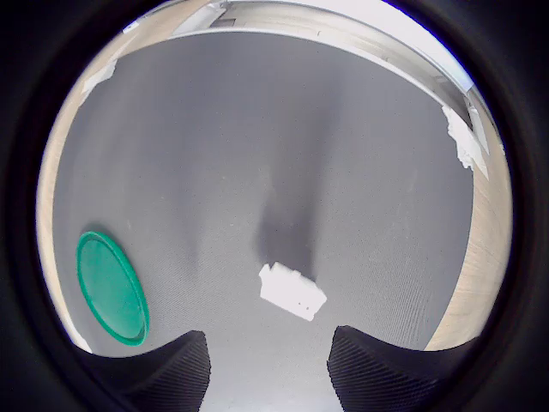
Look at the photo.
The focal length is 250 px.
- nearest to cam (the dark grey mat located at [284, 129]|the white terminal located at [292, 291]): white terminal
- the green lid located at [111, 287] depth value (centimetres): 11
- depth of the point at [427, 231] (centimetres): 12
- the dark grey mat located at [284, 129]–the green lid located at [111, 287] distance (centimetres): 14
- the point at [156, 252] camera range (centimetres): 11
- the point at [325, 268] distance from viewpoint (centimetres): 11
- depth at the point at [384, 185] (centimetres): 11
